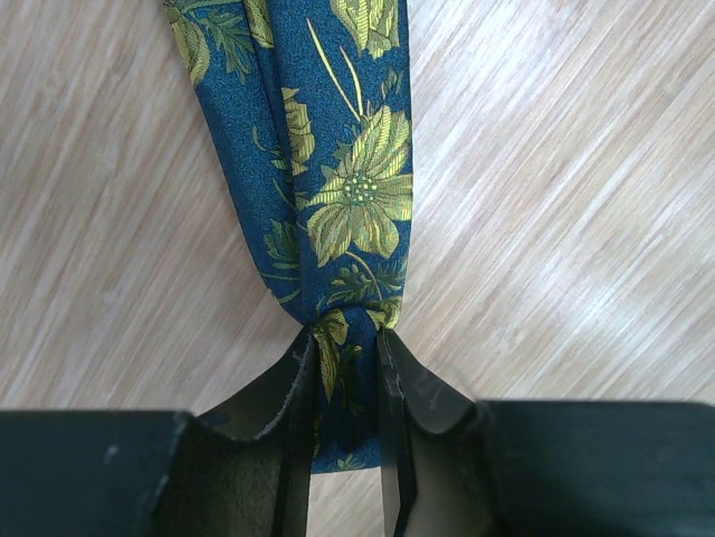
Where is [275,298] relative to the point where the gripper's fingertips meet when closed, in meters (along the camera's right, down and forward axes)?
(-0.024, -0.009, -0.004)

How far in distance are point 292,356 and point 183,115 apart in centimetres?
7.1

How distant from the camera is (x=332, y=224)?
126 millimetres

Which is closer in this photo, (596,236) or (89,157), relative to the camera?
(89,157)

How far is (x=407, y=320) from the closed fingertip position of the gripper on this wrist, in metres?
0.02

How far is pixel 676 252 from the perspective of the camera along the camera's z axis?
170 mm

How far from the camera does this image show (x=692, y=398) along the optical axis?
21.1 centimetres

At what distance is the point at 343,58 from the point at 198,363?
0.11 m

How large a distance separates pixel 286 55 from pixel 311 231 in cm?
4.6

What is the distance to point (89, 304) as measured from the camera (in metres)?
0.14

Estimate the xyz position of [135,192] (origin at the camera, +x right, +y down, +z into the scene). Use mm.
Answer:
(-63, -22, 124)

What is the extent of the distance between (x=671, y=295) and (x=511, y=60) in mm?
123

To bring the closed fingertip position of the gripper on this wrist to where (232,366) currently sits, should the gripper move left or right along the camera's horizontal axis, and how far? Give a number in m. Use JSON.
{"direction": "left", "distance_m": 0.041}

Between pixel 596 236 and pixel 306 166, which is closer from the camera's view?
pixel 306 166

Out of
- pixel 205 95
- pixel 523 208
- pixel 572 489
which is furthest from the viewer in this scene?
pixel 523 208

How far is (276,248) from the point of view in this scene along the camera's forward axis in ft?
0.43

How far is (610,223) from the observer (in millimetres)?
158

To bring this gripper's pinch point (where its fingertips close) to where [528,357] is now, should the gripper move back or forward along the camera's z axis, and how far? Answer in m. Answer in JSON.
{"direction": "forward", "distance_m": 0.029}

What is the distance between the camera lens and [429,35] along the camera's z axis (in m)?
0.12

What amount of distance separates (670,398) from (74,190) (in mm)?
258

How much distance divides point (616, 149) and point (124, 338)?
0.17 m

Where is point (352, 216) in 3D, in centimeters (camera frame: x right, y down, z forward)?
(-0.2, -1.6, 12.7)

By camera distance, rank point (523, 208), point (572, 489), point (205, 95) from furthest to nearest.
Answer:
point (523, 208) → point (205, 95) → point (572, 489)

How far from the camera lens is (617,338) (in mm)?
184

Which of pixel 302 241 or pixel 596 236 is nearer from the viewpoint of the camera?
pixel 302 241

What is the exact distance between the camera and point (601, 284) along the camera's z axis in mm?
169

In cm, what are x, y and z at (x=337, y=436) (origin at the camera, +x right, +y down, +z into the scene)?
(-0.6, 5.0, 13.2)
